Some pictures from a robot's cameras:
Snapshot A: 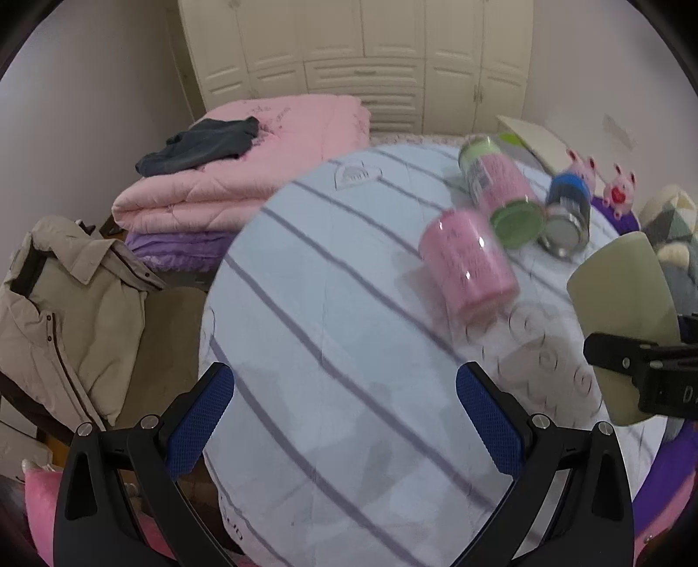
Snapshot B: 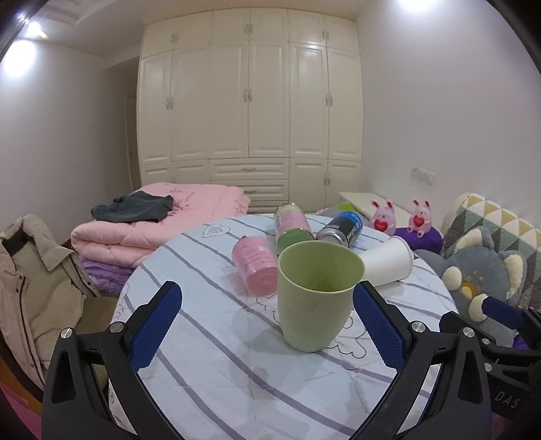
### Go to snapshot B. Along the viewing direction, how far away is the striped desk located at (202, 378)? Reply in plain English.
Along the camera's viewing axis, the striped desk located at (202, 378) is 15.1 cm out.

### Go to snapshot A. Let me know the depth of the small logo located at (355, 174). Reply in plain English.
The image puts the small logo located at (355, 174) at a depth of 31.9 cm.

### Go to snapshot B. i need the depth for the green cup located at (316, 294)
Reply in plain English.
The distance from the camera to the green cup located at (316, 294) comes out to 14.1 cm.

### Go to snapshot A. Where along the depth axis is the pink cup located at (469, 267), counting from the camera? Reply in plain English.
Looking through the camera, the pink cup located at (469, 267) is about 16.5 cm away.

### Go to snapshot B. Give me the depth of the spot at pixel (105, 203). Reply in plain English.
The z-distance from the camera to the spot at pixel (105, 203) is 251.0 cm.

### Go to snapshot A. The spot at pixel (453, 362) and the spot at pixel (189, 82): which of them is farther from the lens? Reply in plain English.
In terms of distance to the camera, between the spot at pixel (453, 362) and the spot at pixel (189, 82) the larger belongs to the spot at pixel (189, 82).

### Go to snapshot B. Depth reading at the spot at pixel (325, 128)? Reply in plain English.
The distance from the camera to the spot at pixel (325, 128) is 186.5 cm.

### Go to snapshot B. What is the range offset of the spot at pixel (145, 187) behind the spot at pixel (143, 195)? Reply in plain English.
Along the optical axis, the spot at pixel (145, 187) is offset behind the spot at pixel (143, 195) by 31.9 cm.

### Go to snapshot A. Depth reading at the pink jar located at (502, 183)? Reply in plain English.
The estimated depth of the pink jar located at (502, 183) from the camera is 20.6 cm.

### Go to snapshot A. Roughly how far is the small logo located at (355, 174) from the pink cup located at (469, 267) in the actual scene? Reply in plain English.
In the real scene, the small logo located at (355, 174) and the pink cup located at (469, 267) are separated by 21.1 cm, point to point.

